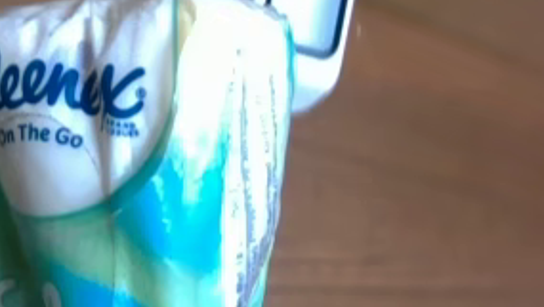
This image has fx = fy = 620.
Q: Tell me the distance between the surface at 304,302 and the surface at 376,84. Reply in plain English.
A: Approximately 22.5 cm.
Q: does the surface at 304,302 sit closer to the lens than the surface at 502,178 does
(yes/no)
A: yes
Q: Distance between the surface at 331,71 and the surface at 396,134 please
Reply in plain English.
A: I'd say 14.3 cm.
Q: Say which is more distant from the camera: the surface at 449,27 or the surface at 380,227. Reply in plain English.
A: The surface at 449,27, it's more distant.
